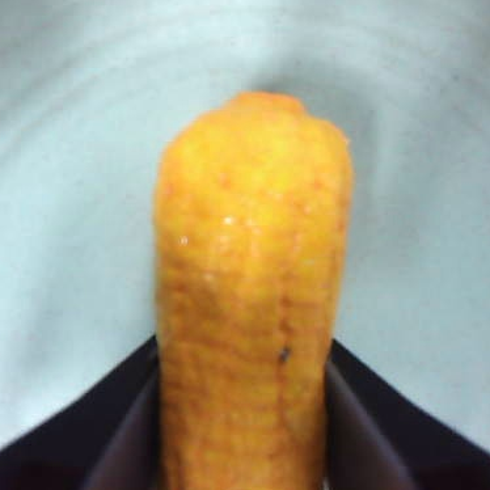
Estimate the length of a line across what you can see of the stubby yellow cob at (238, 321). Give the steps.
Actual span ≈ 3.3 cm
Opposite edges: (157, 321), (333, 321)
Span in the image = 333 − 157 = 176 px
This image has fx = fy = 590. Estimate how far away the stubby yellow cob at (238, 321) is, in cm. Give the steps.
Depth = focal length × actual span / span in the image = 590 × 3.3 / 176 = 11.1 cm
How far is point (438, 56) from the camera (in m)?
0.131
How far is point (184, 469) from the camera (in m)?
0.103
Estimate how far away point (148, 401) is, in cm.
10.7
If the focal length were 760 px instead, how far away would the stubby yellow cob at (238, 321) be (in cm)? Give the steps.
Depth = focal length × actual span / span in the image = 760 × 3.3 / 176 = 14.2 cm
